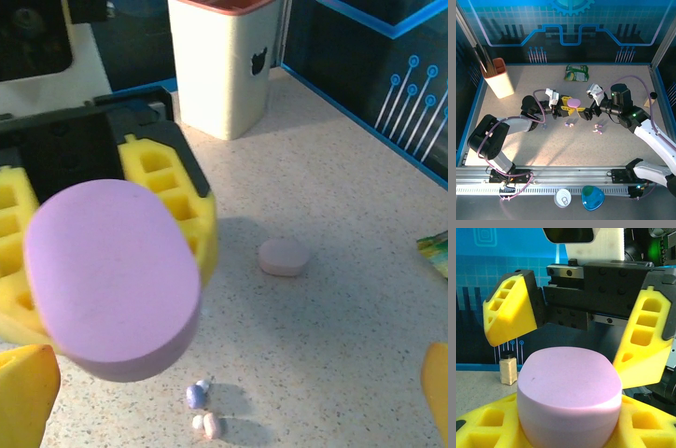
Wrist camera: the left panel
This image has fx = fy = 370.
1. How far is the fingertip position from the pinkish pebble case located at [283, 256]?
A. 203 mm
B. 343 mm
B
